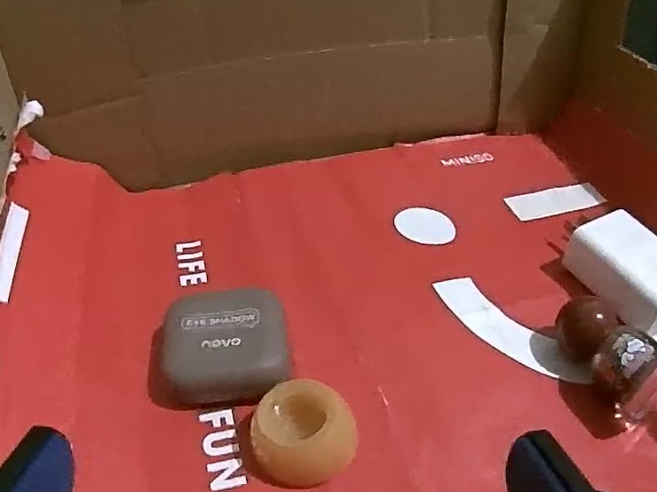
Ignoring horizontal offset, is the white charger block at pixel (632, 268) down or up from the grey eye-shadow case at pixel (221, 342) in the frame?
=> up
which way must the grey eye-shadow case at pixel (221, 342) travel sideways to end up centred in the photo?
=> right
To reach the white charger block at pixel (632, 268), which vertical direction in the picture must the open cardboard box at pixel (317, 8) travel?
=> down
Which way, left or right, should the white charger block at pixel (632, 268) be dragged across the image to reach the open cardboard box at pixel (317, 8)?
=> left
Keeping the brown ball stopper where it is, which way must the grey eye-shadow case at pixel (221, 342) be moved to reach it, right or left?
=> right
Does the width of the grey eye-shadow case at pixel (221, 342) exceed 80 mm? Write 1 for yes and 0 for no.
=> 0
